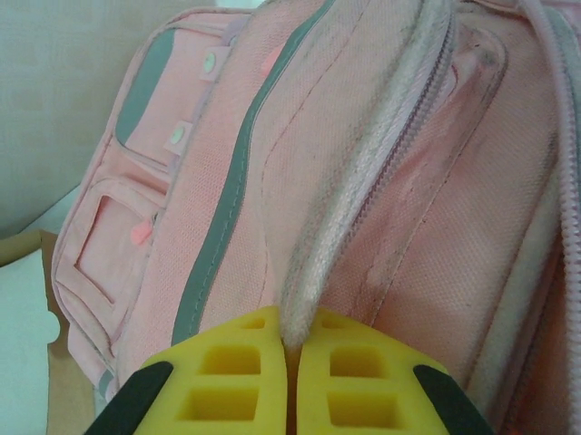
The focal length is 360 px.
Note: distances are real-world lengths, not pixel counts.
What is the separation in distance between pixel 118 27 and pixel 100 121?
0.360 ft

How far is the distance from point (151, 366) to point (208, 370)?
1.0 centimetres

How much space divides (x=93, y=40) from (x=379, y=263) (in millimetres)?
366

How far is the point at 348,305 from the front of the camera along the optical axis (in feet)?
0.323

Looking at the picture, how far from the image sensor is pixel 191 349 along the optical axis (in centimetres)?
6.8

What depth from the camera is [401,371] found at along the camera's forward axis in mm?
61

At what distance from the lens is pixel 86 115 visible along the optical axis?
0.388 metres

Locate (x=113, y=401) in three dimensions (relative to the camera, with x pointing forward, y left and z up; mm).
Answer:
(53, 26, -28)

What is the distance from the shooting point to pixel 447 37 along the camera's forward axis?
0.256 feet

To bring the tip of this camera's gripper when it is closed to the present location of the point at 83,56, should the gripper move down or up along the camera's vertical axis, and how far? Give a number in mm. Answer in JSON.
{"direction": "up", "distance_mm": 184}

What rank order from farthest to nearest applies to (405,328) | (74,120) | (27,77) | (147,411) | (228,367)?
(74,120), (27,77), (405,328), (228,367), (147,411)

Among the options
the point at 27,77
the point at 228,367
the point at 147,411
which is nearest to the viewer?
the point at 147,411

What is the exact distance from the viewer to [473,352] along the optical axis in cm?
8.6

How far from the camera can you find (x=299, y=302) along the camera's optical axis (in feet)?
0.245

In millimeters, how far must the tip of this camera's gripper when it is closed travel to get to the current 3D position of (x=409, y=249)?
39

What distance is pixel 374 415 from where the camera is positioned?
5.9cm

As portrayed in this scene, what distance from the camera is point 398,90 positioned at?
0.076 m

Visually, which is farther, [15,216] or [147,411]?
[15,216]

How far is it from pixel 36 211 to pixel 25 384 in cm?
21.1

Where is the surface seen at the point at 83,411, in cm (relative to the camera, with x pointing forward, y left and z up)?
(33.4, 19.5, -18.7)

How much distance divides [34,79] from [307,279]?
0.378 m

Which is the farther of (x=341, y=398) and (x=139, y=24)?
(x=139, y=24)

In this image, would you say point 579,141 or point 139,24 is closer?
point 579,141

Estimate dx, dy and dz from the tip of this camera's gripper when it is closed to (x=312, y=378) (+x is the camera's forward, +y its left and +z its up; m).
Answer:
(-0.036, -0.003, 0.002)

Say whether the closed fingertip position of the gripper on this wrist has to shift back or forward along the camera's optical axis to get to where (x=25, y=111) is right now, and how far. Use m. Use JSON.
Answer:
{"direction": "forward", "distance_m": 0.250}

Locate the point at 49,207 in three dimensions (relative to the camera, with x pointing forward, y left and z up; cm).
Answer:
(44.7, 30.5, 1.0)

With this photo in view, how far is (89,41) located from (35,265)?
0.231 meters
